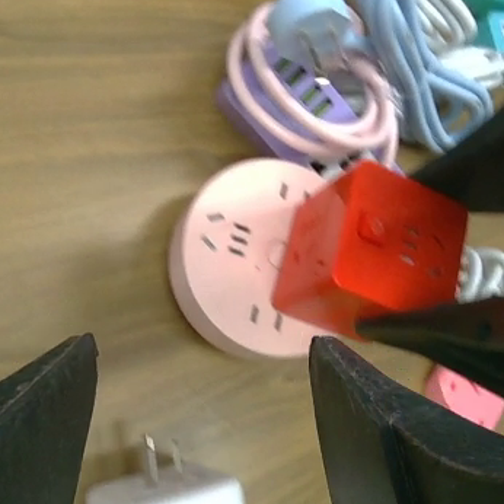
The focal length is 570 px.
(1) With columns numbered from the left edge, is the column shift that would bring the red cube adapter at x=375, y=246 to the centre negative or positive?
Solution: Negative
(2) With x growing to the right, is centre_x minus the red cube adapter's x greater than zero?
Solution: No
